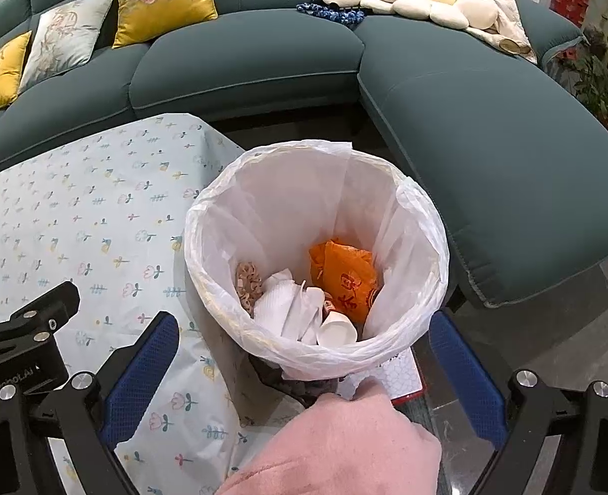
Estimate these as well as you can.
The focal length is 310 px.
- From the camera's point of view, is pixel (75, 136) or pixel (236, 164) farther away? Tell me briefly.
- Pixel (75, 136) sits farther back.
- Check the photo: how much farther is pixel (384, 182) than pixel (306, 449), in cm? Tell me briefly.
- Estimated 17.3cm.
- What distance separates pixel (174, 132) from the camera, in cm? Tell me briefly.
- 42.8cm.
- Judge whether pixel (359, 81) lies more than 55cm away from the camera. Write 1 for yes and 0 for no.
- 1
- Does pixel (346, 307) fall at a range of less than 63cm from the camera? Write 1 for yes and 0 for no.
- 1
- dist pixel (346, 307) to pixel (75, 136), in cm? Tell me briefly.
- Just about 92.4cm.
